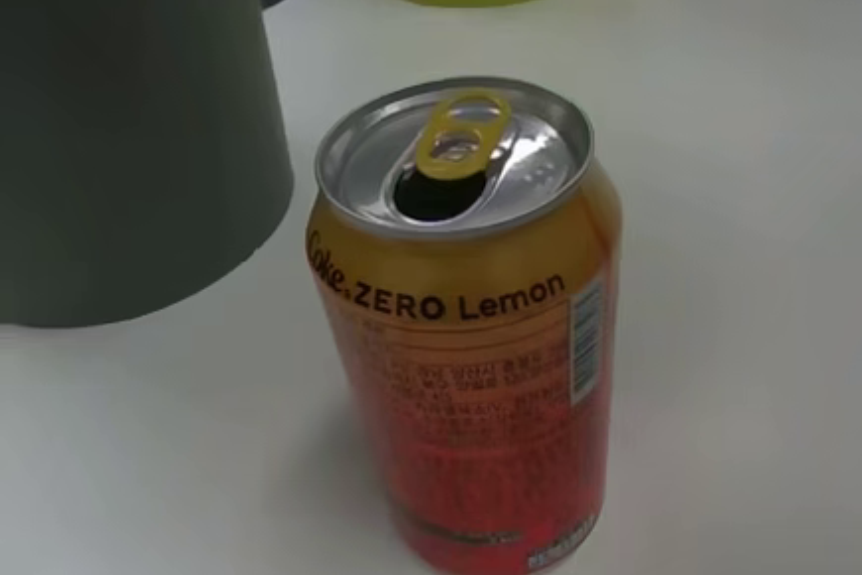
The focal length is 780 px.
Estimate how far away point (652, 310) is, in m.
0.294
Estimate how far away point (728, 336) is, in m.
0.282
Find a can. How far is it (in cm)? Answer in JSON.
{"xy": [474, 351], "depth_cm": 14.9}
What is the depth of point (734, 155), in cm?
35.6
